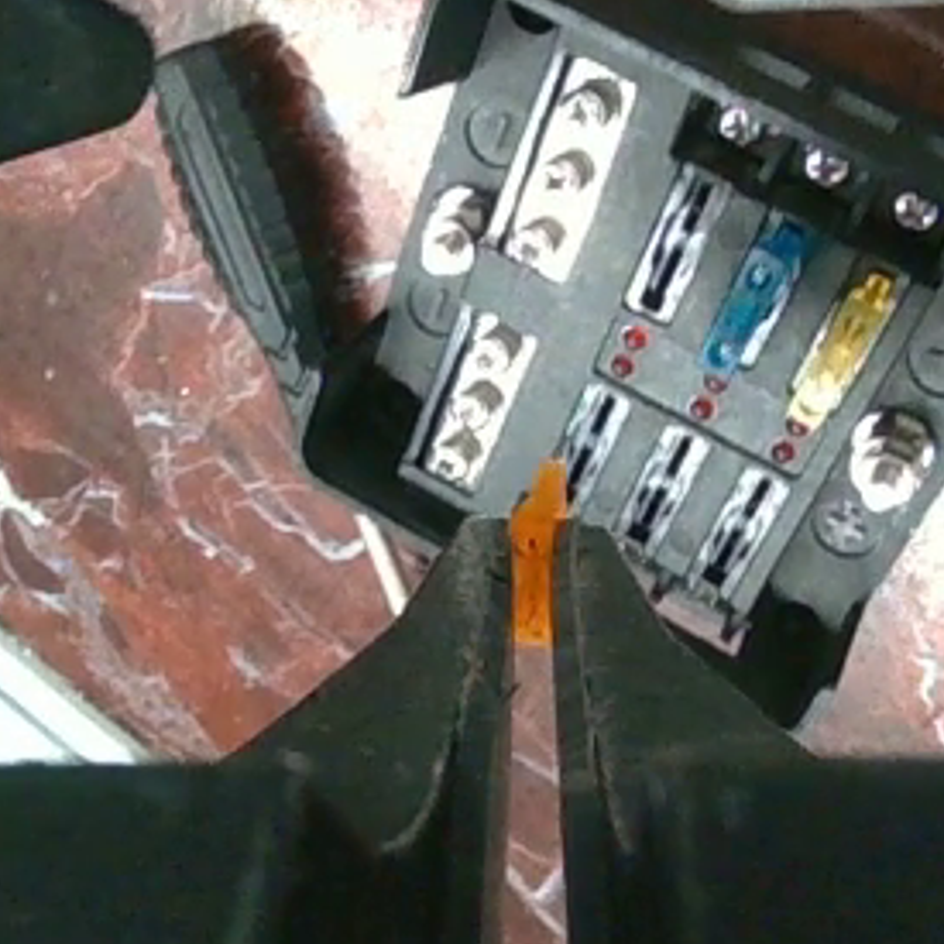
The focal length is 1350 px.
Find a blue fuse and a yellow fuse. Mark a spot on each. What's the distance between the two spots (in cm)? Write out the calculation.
Blue fuse: at (763, 283), depth ≈ 17.3 cm
Yellow fuse: at (839, 351), depth ≈ 17.3 cm
Difference across the image ≈ 1.3 cm
Depth difference = 17.3 - 17.3 = 0.0 cm
Distance = sqrt(difference across the image^2 + depth difference^2) = sqrt(1.3^2 + 0.0^2) = 1.3 cm
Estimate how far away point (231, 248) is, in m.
0.217
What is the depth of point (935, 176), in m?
0.156
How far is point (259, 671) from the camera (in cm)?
27.7
